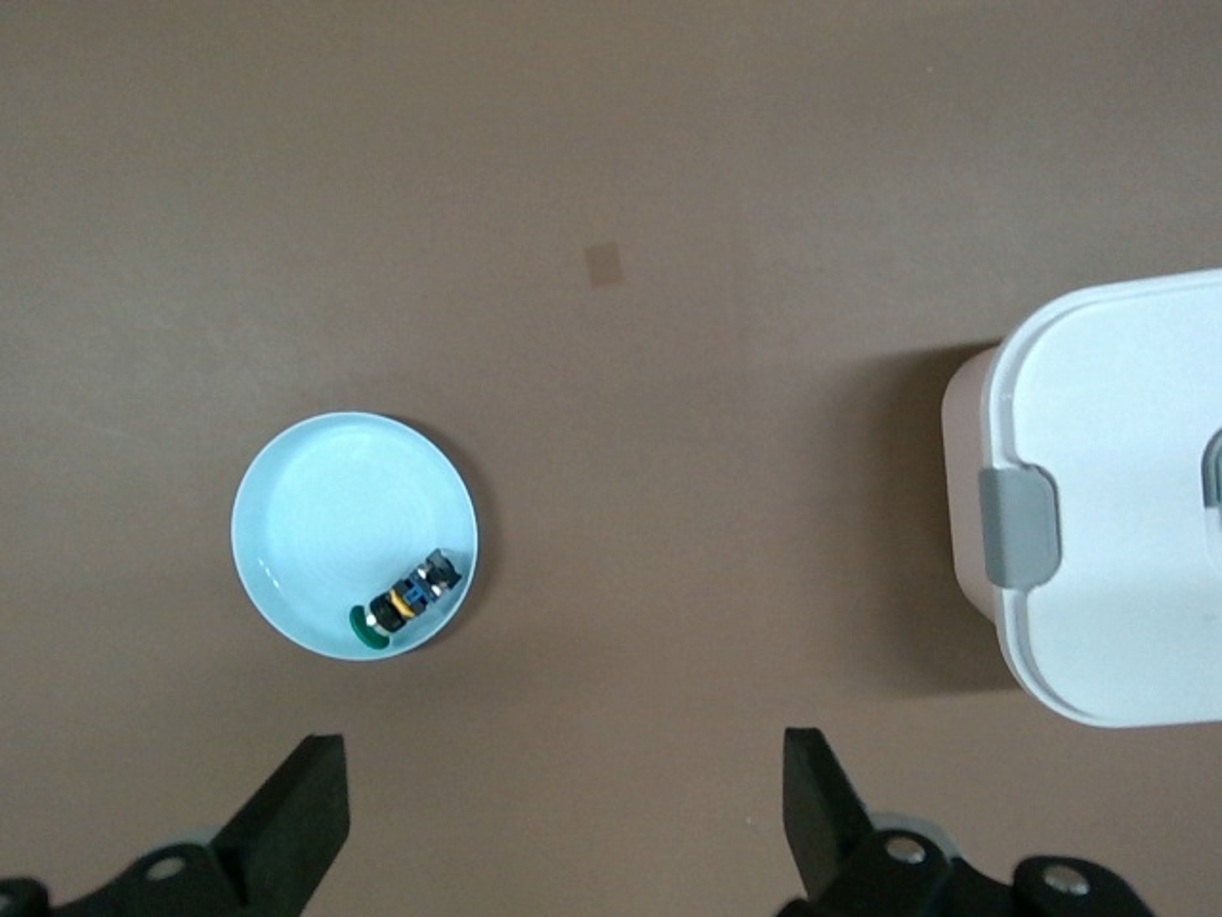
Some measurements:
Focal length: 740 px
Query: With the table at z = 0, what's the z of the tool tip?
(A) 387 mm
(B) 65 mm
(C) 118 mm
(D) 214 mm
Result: A
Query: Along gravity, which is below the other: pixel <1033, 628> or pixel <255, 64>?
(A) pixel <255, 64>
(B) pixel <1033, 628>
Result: A
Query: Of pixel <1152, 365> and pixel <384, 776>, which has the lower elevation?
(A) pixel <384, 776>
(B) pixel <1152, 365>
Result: A
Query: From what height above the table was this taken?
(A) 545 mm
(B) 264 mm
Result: A
